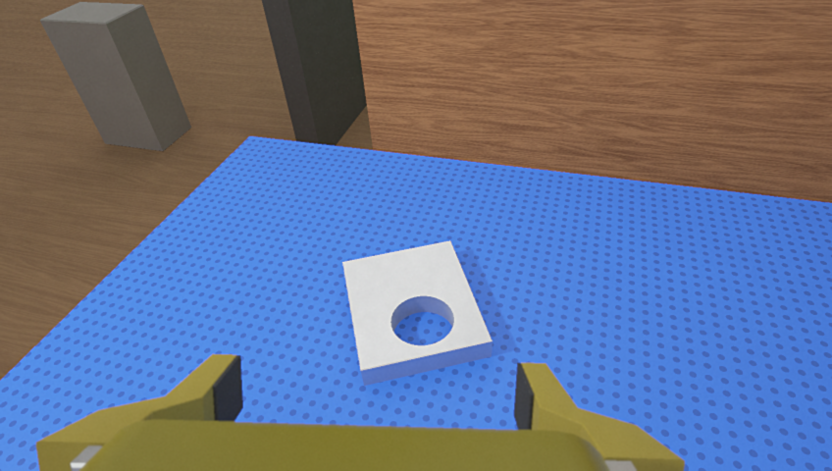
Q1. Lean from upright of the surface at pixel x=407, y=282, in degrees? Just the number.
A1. 90

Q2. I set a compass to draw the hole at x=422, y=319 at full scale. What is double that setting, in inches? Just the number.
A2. 1.6

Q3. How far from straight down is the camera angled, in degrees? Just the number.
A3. 49

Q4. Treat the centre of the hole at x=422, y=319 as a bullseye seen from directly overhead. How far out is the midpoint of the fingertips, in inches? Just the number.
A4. 5.0

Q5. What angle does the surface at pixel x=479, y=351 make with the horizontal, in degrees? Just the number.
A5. 90

